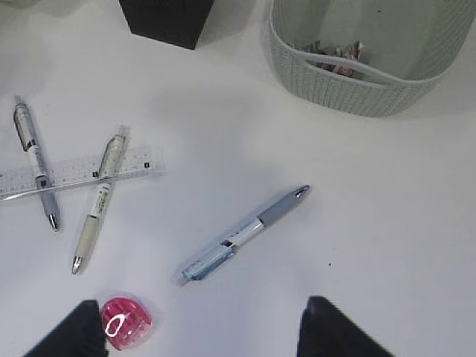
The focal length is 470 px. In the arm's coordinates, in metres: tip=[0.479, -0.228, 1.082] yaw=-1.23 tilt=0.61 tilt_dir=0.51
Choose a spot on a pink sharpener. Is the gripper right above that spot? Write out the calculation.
Pink sharpener: at (127, 321)
Going straight down, the gripper lands at: (231, 299)
Offset right in the picture ≈ -0.088 m
Offset up in the picture ≈ -0.018 m
Picture right, in the arm's axes = (cos(yaw), sin(yaw)) = (cos(-1.23), sin(-1.23)) = (0.334, -0.942)
Picture up, in the arm's axes = (-sin(yaw), cos(yaw)) = (0.942, 0.334)
Move = offset right × picture right + offset up × picture up = -0.088 × (0.334, -0.942) + (-0.018) × (0.942, 0.334) = (-0.046, 0.077) m
Goal = tip + move = (0.479, -0.228) + (-0.046, 0.077) = (0.433, -0.151) m
Length of the move = √((-0.046)² + 0.077²) = 0.090 m
Lined up (within 0.02 m)? 0.090 ≥ 0.02, so no
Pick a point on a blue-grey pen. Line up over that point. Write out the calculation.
Blue-grey pen: at (223, 250)
Going straight down, the gripper lands at: (231, 299)
Offset right in the picture ≈ -0.005 m
Offset up in the picture ≈ 0.042 m
Picture right, in the arm's axes = (cos(yaw), sin(yaw)) = (cos(-1.23), sin(-1.23)) = (0.334, -0.942)
Picture up, in the arm's axes = (-sin(yaw), cos(yaw)) = (0.942, 0.334)
Move = offset right × picture right + offset up × picture up = -0.005 × (0.334, -0.942) + 0.042 × (0.942, 0.334) = (0.038, 0.019) m
Goal = tip + move = (0.479, -0.228) + (0.038, 0.019) = (0.517, -0.209) m
Length of the move = √(0.038² + 0.019²) = 0.042 m
Lined up to begin with (within 0.02 m)? 0.042 ≥ 0.02, so no
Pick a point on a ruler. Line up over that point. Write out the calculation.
Ruler: at (10, 185)
Going straight down, the gripper lands at: (231, 299)
Offset right in the picture ≈ -0.210 m
Offset up in the picture ≈ 0.111 m
Picture right, in the arm's axes = (cos(yaw), sin(yaw)) = (cos(-1.23), sin(-1.23)) = (0.334, -0.942)
Picture up, in the arm's axes = (-sin(yaw), cos(yaw)) = (0.942, 0.334)
Move = offset right × picture right + offset up × picture up = -0.210 × (0.334, -0.942) + 0.111 × (0.942, 0.334) = (0.034, 0.235) m
Goal = tip + move = (0.479, -0.228) + (0.034, 0.235) = (0.513, 0.007) m
Length of the move = √(0.034² + 0.235²) = 0.237 m
Lined up to begin with (within 0.02 m)? 0.237 ≥ 0.02, so no
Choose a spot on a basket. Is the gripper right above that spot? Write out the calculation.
Basket: at (413, 38)
Going straight down, the gripper lands at: (231, 299)
Offset right in the picture ≈ 0.180 m
Offset up in the picture ≈ 0.244 m
Picture right, in the arm's axes = (cos(yaw), sin(yaw)) = (cos(-1.23), sin(-1.23)) = (0.334, -0.942)
Picture up, in the arm's axes = (-sin(yaw), cos(yaw)) = (0.942, 0.334)
Move = offset right × picture right + offset up × picture up = 0.180 × (0.334, -0.942) + 0.244 × (0.942, 0.334) = (0.290, -0.088) m
Goal = tip + move = (0.479, -0.228) + (0.290, -0.088) = (0.769, -0.316) m
Length of the move = √(0.290² + (-0.088)²) = 0.303 m
Lined up (within 0.02 m)? 0.303 ≥ 0.02, so no
